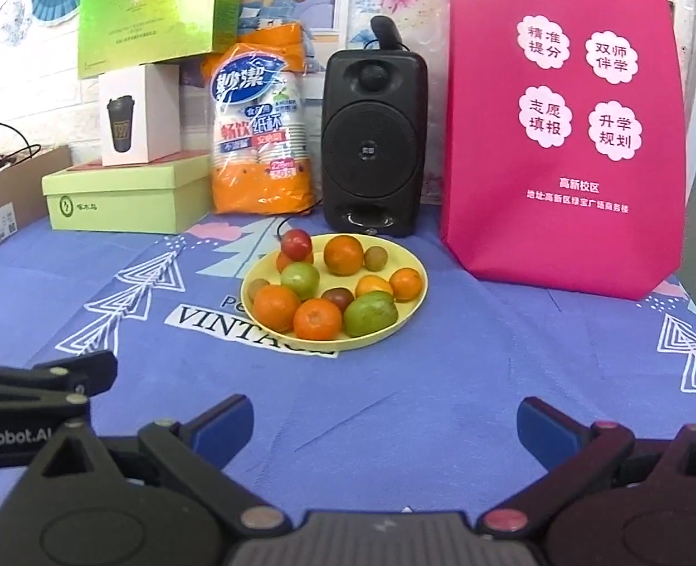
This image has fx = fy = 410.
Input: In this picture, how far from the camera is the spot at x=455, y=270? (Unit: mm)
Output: around 435 mm
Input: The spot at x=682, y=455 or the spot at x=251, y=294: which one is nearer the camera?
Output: the spot at x=682, y=455
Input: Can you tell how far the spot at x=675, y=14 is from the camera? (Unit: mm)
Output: around 376 mm
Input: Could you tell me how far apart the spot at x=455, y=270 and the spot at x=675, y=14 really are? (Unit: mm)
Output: around 552 mm
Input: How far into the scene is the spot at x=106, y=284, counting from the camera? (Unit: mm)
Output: around 427 mm
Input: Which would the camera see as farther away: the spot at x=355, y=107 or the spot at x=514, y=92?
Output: the spot at x=355, y=107
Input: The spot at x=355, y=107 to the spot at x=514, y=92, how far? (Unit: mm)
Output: around 183 mm
